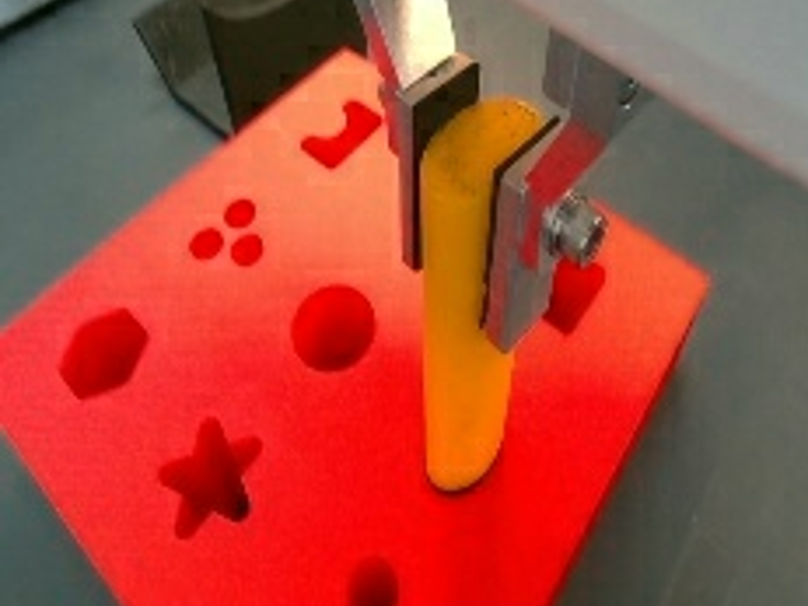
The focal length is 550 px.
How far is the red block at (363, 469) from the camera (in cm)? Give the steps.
Actual size ~ 23.4 cm
Edge pixels: (57, 285), (557, 586)
Size in pixels = sqrt((557 - 57)**2 + (586 - 285)**2) = 584 px
Distance = focal length * actual size / size in pixels = 550 * 23.4 / 584 = 22.0 cm
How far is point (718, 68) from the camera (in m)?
0.064
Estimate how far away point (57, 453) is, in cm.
20.5
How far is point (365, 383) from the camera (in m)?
0.219
